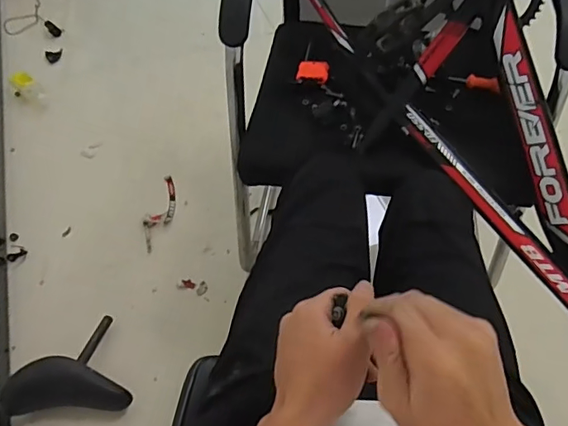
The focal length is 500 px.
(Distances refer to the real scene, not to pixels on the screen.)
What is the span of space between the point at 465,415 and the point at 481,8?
2.110 ft

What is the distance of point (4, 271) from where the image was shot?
1207 mm

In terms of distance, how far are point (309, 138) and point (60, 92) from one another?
1125 mm

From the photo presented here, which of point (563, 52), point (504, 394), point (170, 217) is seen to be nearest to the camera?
point (504, 394)

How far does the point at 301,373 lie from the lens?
1.209ft

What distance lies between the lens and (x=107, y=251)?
124.1 centimetres

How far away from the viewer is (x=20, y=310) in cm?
115.9

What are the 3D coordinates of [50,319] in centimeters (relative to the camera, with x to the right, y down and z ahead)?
(-50.7, 23.2, 113.2)

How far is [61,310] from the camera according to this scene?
1.141 metres

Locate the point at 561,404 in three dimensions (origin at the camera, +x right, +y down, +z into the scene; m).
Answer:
(0.585, 0.403, 1.027)

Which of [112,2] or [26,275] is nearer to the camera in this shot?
[26,275]

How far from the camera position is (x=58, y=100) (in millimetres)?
1617

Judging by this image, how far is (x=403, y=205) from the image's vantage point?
0.675m

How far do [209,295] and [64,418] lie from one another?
0.368 meters

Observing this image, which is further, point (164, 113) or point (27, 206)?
point (164, 113)

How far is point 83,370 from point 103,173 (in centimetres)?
60.6

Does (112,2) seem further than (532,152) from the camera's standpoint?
Yes

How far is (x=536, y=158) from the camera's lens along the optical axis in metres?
0.703

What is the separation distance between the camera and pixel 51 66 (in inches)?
67.66

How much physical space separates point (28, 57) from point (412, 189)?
1.535 m

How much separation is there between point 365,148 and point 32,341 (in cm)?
81.7

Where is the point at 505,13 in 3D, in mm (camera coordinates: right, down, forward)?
(324, -291, 714)

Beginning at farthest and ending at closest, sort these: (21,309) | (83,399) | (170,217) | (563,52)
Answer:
(170,217), (21,309), (83,399), (563,52)
